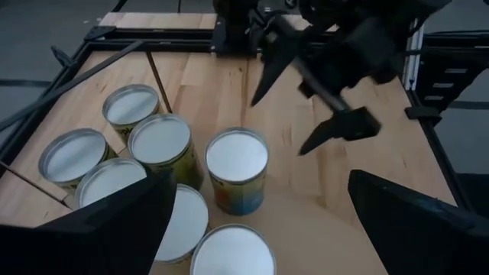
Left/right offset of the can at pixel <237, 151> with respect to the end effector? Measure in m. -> left by 0.02 m
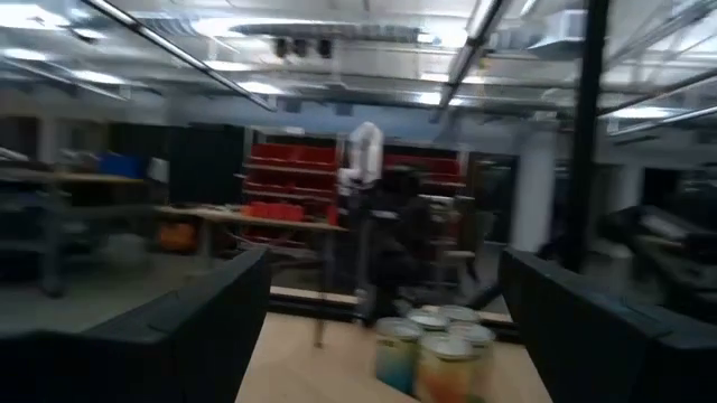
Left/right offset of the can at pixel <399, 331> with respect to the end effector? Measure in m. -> right by 0.04 m
